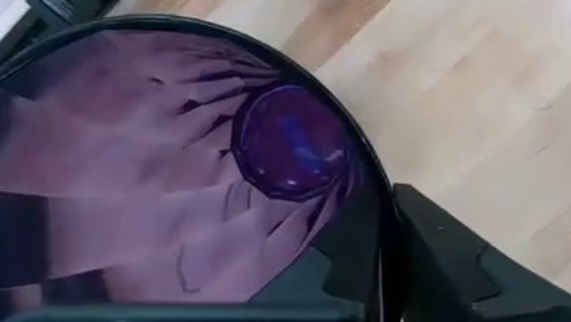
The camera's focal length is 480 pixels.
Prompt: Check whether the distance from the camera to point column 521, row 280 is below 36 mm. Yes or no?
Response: No.

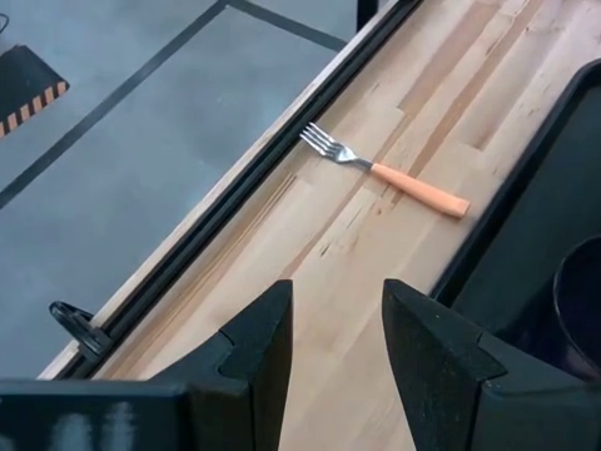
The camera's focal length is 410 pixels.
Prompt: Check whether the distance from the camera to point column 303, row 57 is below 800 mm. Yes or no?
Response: No.

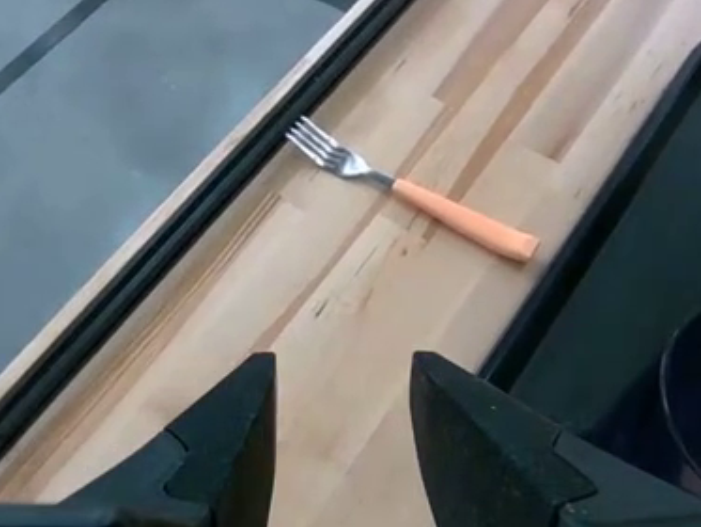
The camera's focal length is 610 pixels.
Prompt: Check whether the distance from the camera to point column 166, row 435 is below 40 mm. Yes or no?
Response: No.

